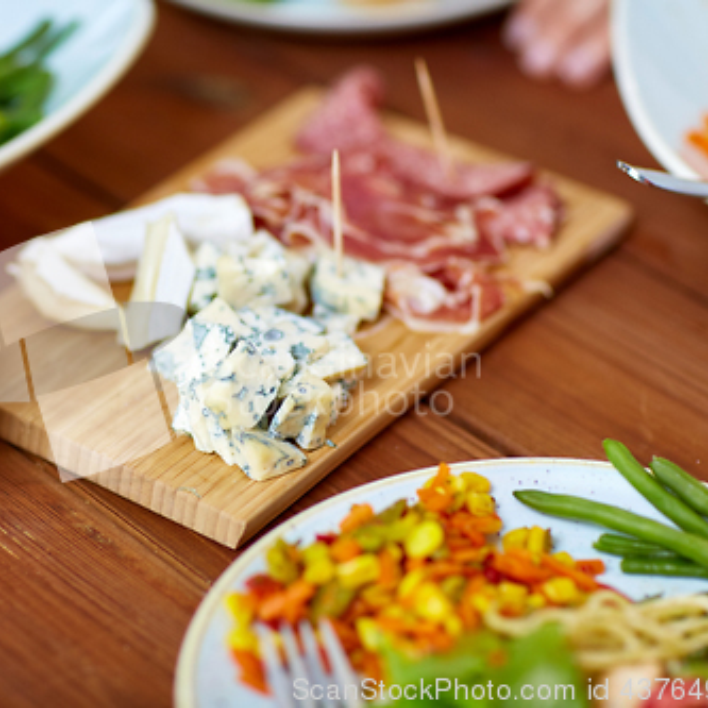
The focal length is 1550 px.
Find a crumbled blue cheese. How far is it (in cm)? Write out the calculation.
Position in the image: (258, 383)
Edge pixels: (158, 368), (347, 394)
Apparent size = √((347 − 158)² + (394 − 368)²) = 191 px
Actual size ≈ 7.1 cm
Depth = focal length × actual size / apparent size = 1550 × 7.1 / 191 = 57.6 cm
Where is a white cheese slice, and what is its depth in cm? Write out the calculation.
Position in the image: (160, 285)
Edge pixels: (147, 345), (173, 220)
Apparent size = √((173 − 147)² + (345 − 220)²) = 128 px
Actual size ≈ 5.2 cm
Depth = focal length × actual size / apparent size = 1550 × 5.2 / 128 = 63.0 cm
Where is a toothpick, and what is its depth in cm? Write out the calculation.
Position in the image: (434, 118)
Edge pixels: (417, 58), (451, 177)
Apparent size = √((451 − 417)² + (177 − 58)²) = 124 px
Actual size ≈ 5.8 cm
Depth = focal length × actual size / apparent size = 1550 × 5.8 / 124 = 72.5 cm
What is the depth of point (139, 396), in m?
0.612
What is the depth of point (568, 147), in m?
0.798
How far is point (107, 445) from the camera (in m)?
0.587
